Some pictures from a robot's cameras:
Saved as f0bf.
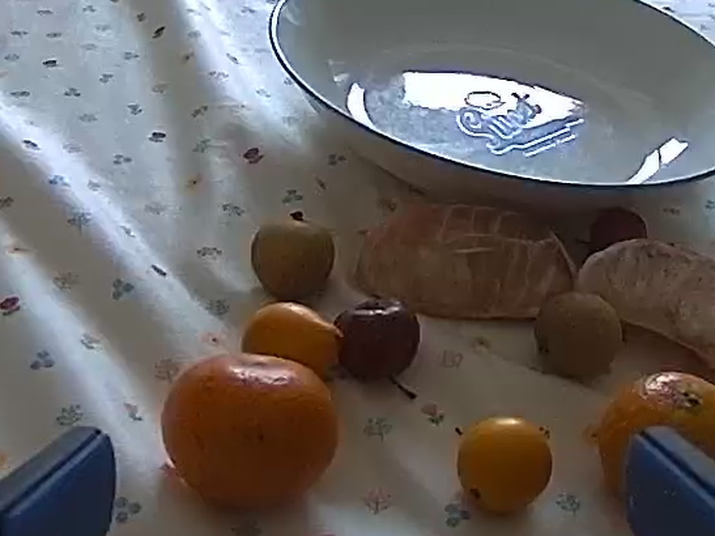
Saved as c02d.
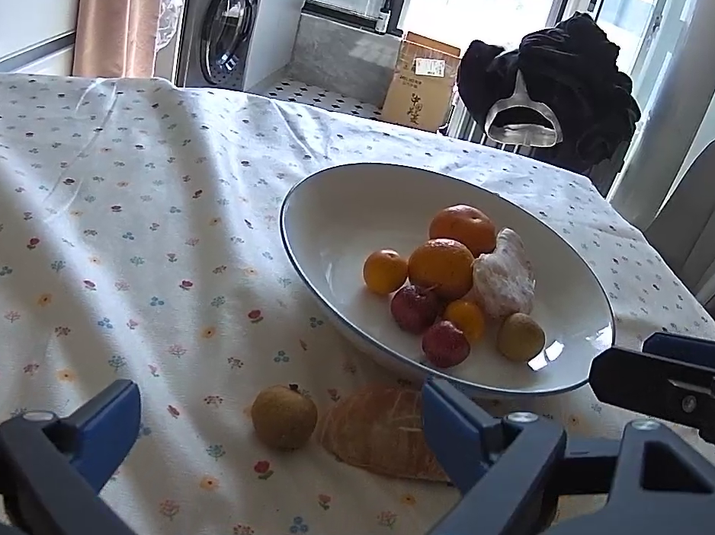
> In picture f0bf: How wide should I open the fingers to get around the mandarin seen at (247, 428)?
Around 44 mm.
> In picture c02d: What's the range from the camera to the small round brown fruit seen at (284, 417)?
Around 223 mm.
